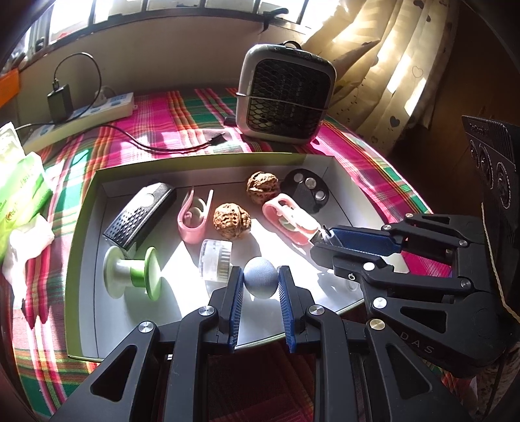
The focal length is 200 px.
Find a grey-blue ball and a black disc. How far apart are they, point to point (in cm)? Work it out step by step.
Grey-blue ball: at (261, 281), depth ~ 10.7 cm
Black disc: at (305, 191), depth ~ 18.3 cm
Difference in the image plane ~ 7.4 cm
Depth difference = 18.3 - 10.7 = 7.6 cm
Total distance = sqrt(difference in the image plane**2 + depth difference**2) = sqrt(7.4**2 + 7.6**2) = 10.6 cm
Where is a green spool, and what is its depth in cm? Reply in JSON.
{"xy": [133, 271], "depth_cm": 9.6}
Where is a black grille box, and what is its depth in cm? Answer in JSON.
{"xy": [140, 214], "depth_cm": 12.4}
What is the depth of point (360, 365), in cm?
5.7
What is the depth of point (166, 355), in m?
0.063
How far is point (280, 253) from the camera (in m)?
0.155
